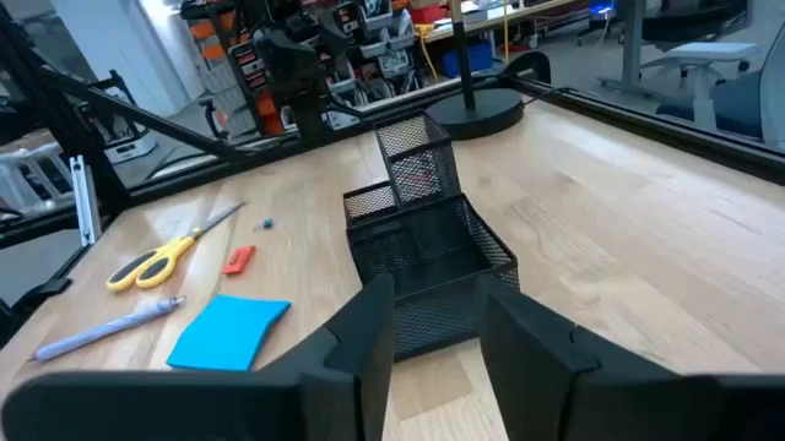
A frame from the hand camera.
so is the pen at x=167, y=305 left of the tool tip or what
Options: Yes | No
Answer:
Yes
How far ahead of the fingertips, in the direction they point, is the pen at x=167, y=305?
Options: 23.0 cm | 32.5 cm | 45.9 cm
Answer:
23.0 cm
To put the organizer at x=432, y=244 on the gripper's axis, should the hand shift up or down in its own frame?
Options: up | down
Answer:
down
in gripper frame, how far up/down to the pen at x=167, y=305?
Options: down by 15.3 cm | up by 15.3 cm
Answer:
down by 15.3 cm
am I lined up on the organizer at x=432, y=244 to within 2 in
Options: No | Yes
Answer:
No
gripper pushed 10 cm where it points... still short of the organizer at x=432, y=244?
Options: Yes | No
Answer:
Yes
